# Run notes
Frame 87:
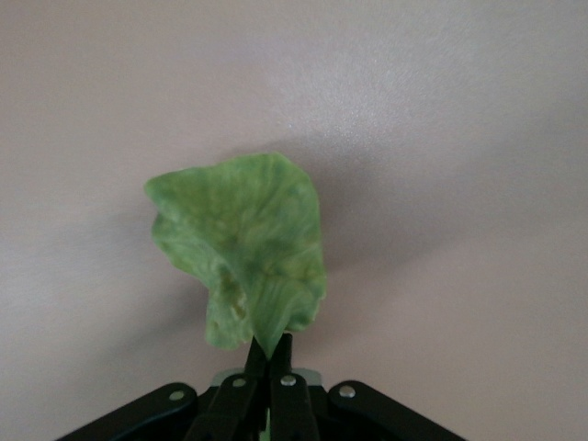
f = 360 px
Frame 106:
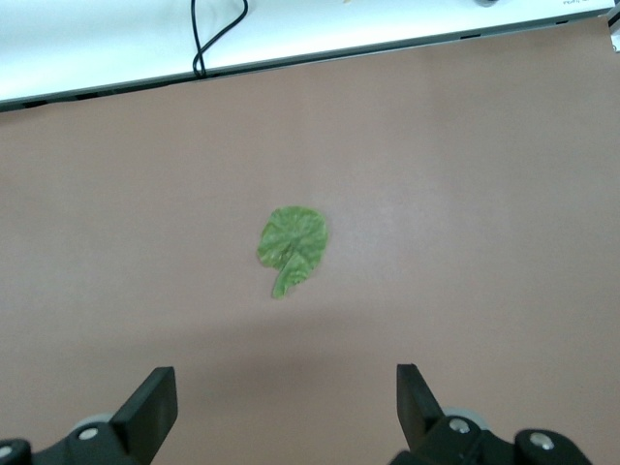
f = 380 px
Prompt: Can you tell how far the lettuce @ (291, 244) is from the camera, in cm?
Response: 59.4

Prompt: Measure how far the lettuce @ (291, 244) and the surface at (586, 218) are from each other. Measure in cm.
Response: 46.5

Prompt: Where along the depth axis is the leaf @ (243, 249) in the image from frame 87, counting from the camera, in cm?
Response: 16.3

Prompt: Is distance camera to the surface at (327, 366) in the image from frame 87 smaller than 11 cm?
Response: nope

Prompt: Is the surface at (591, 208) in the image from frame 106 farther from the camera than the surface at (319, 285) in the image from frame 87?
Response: yep

